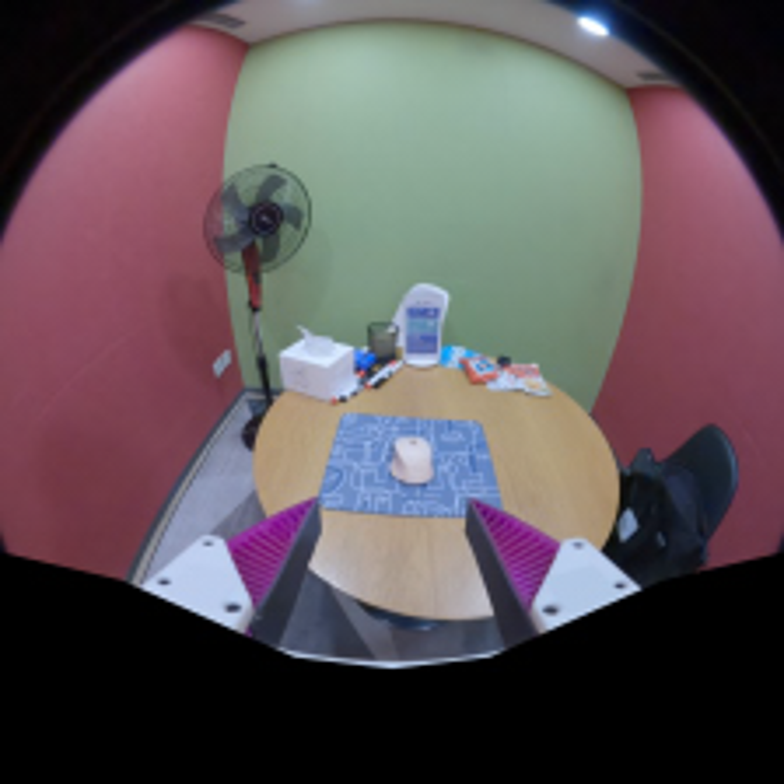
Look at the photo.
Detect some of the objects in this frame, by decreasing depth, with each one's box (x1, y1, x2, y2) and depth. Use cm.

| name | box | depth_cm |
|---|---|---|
| snack packet | [441, 346, 480, 368] | 91.8 |
| black standing fan | [203, 164, 312, 448] | 88.8 |
| white electronic device | [402, 301, 441, 368] | 83.9 |
| dark mesh pen holder | [368, 322, 399, 360] | 82.2 |
| snack packet | [458, 354, 500, 385] | 81.2 |
| snack packet | [486, 371, 522, 392] | 79.2 |
| white tissue box | [280, 340, 357, 399] | 68.3 |
| blue patterned mat | [318, 413, 500, 518] | 50.5 |
| white computer mouse | [388, 438, 434, 483] | 49.6 |

